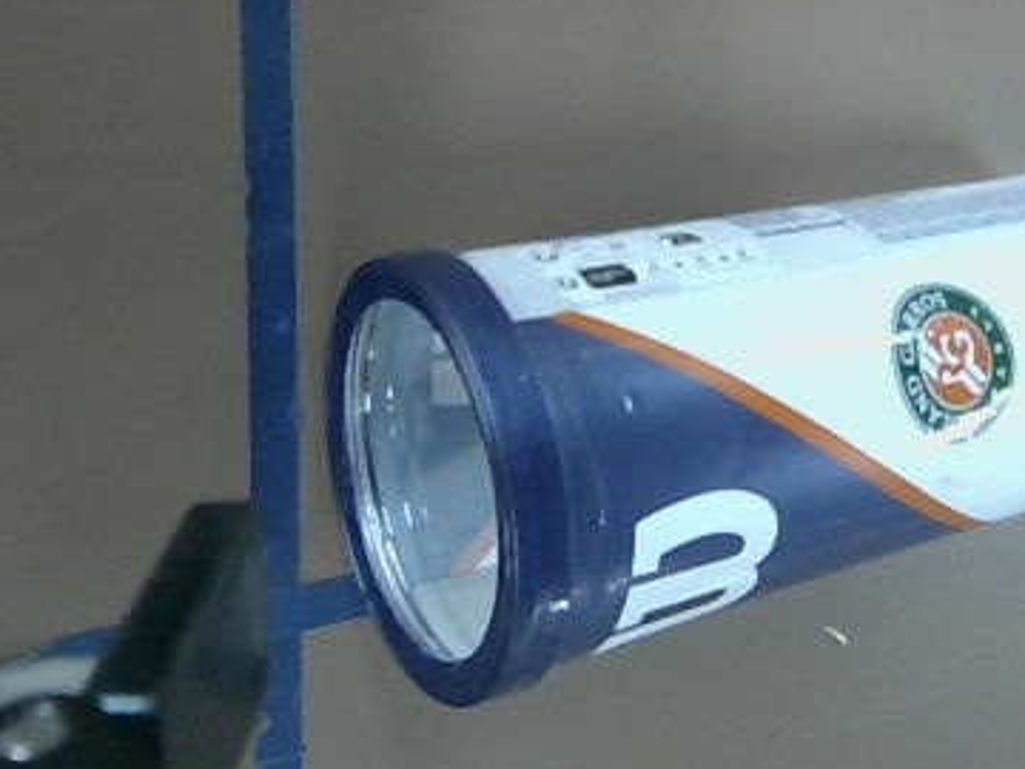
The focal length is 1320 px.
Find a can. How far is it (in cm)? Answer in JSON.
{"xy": [602, 440], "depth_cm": 20.8}
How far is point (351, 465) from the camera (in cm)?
25.5
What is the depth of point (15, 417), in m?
0.237
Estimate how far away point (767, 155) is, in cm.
31.7
